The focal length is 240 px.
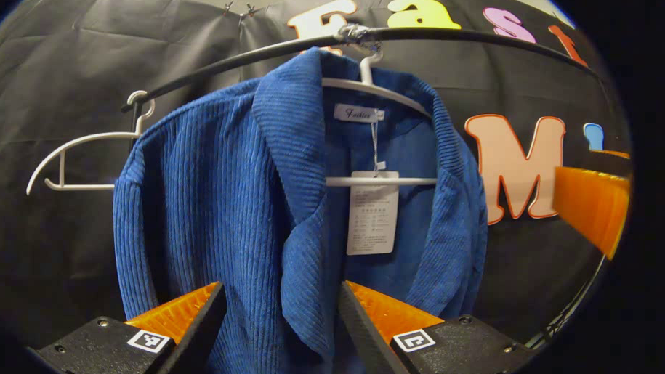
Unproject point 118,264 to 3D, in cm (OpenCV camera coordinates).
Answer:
(-13.3, 6.1, 9.4)

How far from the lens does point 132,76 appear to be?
14.60 inches

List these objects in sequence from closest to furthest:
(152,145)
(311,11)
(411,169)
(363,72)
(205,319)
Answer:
(205,319)
(152,145)
(363,72)
(411,169)
(311,11)

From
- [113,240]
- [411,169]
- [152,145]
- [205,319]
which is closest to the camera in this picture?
[205,319]

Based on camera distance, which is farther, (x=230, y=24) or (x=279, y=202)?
(x=230, y=24)

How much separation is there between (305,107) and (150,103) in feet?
1.13

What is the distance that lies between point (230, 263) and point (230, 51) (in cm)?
89.5

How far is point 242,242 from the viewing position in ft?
0.42

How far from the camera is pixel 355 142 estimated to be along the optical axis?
0.680ft

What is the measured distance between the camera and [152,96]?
0.25 meters

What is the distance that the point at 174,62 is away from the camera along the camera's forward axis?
48.2 centimetres

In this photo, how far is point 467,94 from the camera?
17.94 inches

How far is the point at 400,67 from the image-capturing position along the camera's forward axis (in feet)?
1.73

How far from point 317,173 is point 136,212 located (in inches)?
4.58

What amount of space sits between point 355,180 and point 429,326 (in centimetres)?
13.8

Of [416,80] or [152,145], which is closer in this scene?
[152,145]

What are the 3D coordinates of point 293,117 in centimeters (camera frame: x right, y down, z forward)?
(-2.1, -4.6, 12.7)

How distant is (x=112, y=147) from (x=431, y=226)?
0.62 meters

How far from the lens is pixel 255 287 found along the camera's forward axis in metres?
0.13

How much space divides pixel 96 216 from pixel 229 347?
48.2 cm

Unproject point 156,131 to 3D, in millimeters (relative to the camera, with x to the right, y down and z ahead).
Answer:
(-112, -42, 115)

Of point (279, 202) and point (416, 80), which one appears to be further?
point (416, 80)

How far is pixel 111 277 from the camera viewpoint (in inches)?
12.74
